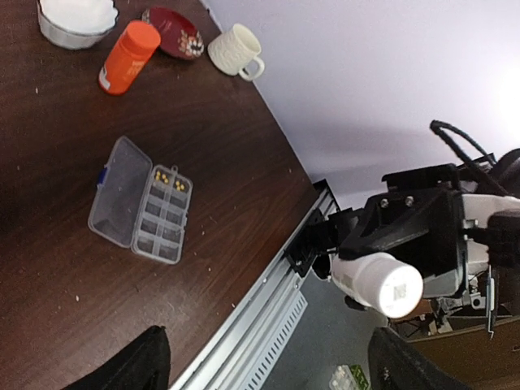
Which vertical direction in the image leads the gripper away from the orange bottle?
down
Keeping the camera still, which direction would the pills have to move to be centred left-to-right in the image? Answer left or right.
right
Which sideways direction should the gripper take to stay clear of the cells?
right
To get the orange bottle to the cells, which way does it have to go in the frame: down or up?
down
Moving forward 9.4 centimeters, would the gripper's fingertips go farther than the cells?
No
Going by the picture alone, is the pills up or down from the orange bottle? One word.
down
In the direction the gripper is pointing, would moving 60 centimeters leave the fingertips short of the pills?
No
